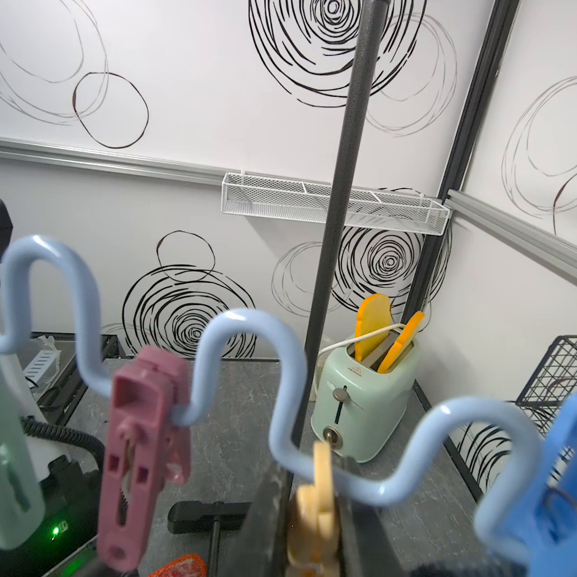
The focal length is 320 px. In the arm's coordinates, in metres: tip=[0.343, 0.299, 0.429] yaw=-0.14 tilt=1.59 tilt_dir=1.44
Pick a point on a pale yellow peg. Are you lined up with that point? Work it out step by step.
Pale yellow peg: at (320, 479)
Where the gripper would land if lowered straight down: (313, 471)
Offset right in the image ≈ 0.000 m
Offset up in the image ≈ -0.012 m
Image right, in the arm's axes = (cos(yaw), sin(yaw)) = (cos(-0.14), sin(-0.14)) = (0.990, -0.140)
Image up, in the arm's axes = (-sin(yaw), cos(yaw)) = (0.140, 0.990)
Move = offset right × image right + offset up × image up = 0.000 × (0.990, -0.140) + (-0.012) × (0.140, 0.990) = (-0.002, -0.012) m
New position = tip + move = (0.343, 0.299) + (-0.002, -0.012) = (0.341, 0.287) m
Length of the move = √((-0.002)² + (-0.012)²) = 0.012 m
Lined up (within 0.02 m)? 0.012 < 0.02, so yes
